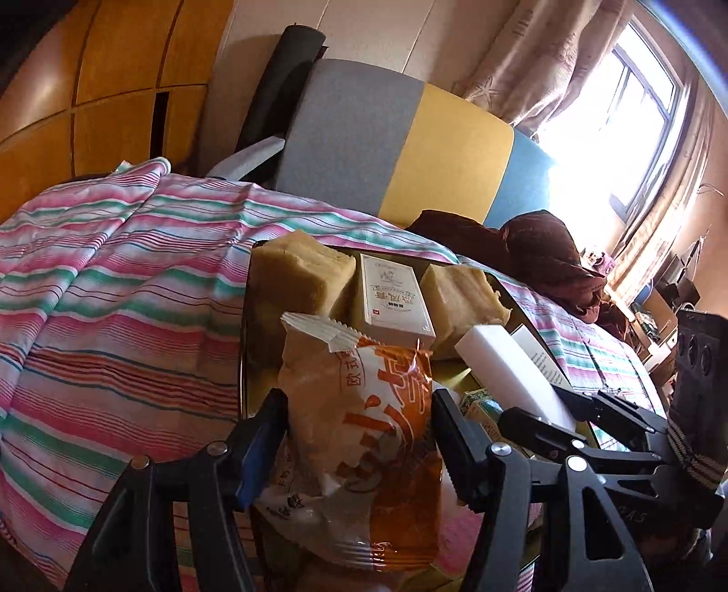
The front-to-back separation from the surface at [434, 502] back to the surface at [151, 455] is 25 millimetres.
A string stretched from the surface at [434, 502] to the surface at [356, 241] would measure 321 millimetres.
Measured from the camera, the farther of the surface at [374, 184] and the surface at [413, 244] is the surface at [374, 184].
Judging by eye, the surface at [564, 285] is 448 millimetres from the camera.
The image puts the surface at [430, 116] at a depth of 734 millimetres.
Straight-line distance, the surface at [413, 244] to the surface at [564, 285]: 338 millimetres.
Measured from the camera, the surface at [356, 241] is 361 millimetres away.
The estimated distance from the surface at [374, 184] to the surface at [151, 455] is 925 millimetres.
